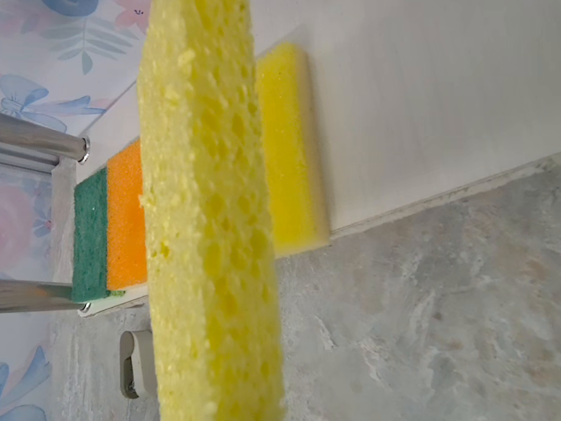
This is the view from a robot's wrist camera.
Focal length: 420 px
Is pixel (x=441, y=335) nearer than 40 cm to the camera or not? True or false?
True
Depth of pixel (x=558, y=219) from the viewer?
Approximately 23.0 cm.
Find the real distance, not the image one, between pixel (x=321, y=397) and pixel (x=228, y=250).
25.2 cm or so.
